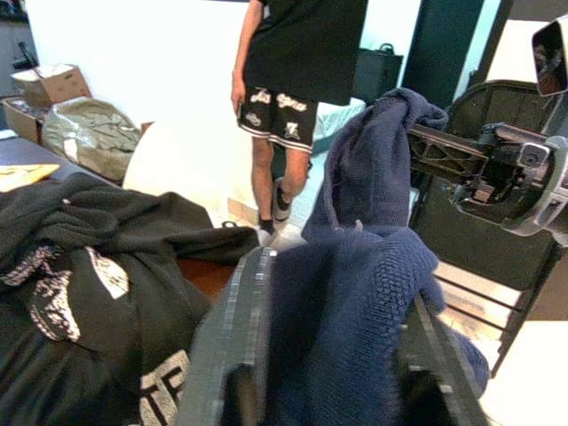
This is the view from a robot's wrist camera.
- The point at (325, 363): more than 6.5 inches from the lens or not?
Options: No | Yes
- No
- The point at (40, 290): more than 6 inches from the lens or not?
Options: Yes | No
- Yes
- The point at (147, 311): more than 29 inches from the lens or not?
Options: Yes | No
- No
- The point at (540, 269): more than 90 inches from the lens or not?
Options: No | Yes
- No
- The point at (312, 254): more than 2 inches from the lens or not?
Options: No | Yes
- Yes
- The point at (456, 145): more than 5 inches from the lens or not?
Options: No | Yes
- Yes
